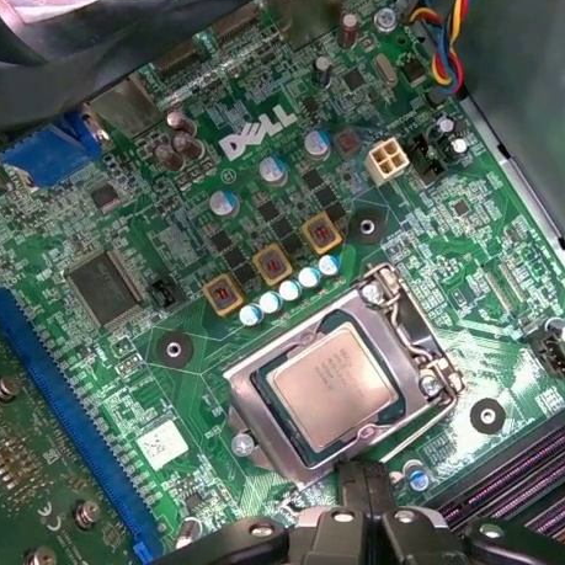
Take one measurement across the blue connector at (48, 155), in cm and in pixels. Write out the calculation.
True size ≈ 2.3 cm
Edges: (25, 170), (89, 131)
Size in the image = √((89 − 25)² + (170 − 131)²) = 75 px
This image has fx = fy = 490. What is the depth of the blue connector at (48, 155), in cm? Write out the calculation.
Distance from the camera = focal length × true size / size in the image = 490 × 2.3 / 75 = 15.0 cm
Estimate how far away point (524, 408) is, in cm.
16.5
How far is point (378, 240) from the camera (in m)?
0.164
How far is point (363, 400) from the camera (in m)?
0.157
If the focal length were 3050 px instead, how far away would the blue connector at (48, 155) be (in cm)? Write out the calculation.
Distance from the camera = focal length × true size / size in the image = 3050 × 2.3 / 75 = 93.5 cm
